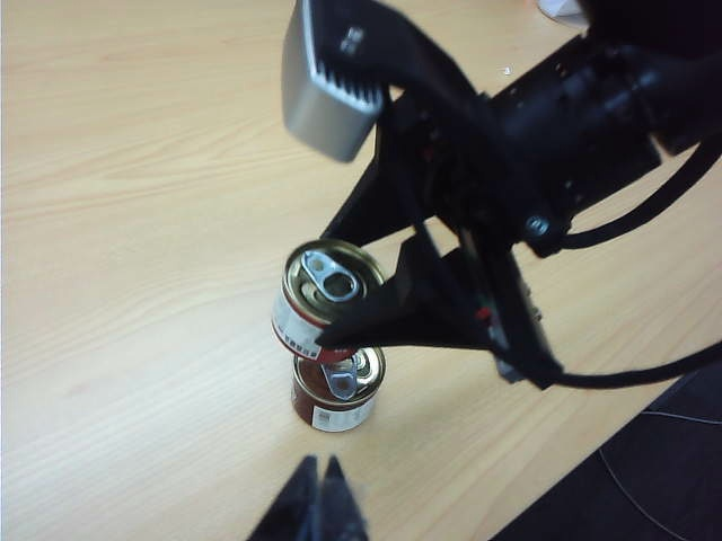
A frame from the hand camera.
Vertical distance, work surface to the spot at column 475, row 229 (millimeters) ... 164
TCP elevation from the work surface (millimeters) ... 199
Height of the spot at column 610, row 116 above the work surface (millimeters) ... 213
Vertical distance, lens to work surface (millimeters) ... 295
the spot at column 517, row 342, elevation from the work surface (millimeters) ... 159
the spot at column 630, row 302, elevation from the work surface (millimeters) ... 0
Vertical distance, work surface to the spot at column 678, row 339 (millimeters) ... 0
